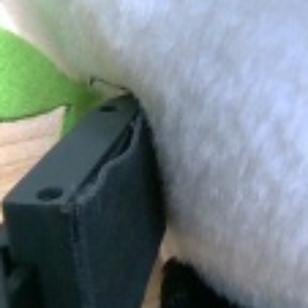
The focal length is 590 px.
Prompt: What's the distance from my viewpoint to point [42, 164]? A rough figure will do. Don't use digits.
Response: Eight centimetres.

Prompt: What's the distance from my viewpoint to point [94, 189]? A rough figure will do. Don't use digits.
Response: Eight centimetres.

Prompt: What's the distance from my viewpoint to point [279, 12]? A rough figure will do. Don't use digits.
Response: Nine centimetres.

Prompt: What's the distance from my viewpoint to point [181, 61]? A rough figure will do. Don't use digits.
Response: Ten centimetres.

